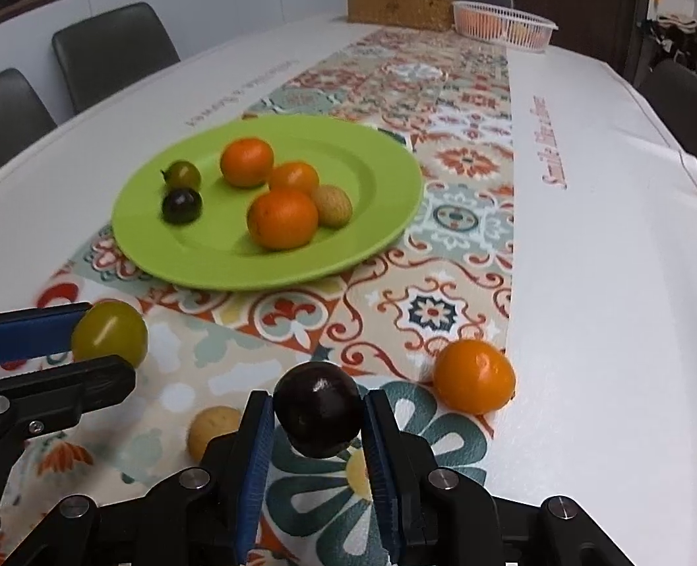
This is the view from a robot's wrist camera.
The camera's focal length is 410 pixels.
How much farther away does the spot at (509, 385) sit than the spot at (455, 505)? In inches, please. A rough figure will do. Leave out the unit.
3
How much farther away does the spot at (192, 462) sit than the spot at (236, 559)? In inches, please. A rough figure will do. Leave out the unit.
4
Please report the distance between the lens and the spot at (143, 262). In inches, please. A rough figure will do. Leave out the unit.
8
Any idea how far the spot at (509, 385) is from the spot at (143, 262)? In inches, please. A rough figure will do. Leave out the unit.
8
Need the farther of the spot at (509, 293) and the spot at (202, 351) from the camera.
spot at (509, 293)
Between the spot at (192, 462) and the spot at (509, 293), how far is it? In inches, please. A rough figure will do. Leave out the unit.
7
